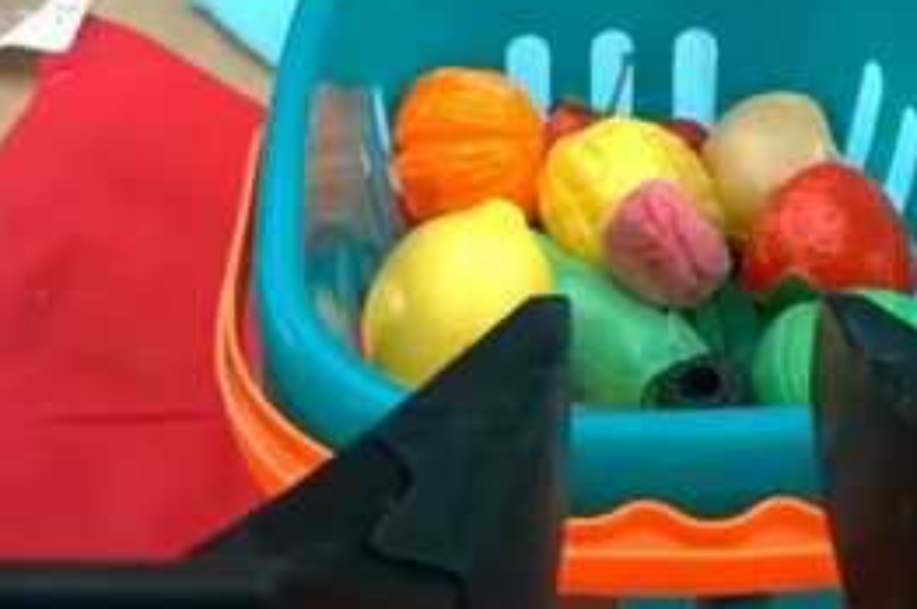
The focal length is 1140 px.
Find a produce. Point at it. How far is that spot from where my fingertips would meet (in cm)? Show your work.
Where the fingertips would meet: at (700, 349), depth ≈ 11.0 cm
Produce: at (621, 222), depth ≈ 27.3 cm
Forward = object depth − fingertip depth = 27.3 − 11.0 = 16.3 cm
Right of the fingertips ≈ -0.4 cm
Down from the fingertips ≈ -0.2 cm
Total distance = √(forward² + right² + down²) = √(16.3² + (-0.4)² + (-0.2)²) = 16.3 cm
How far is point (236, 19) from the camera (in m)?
0.47
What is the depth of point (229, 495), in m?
0.27
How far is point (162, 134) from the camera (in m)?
0.39
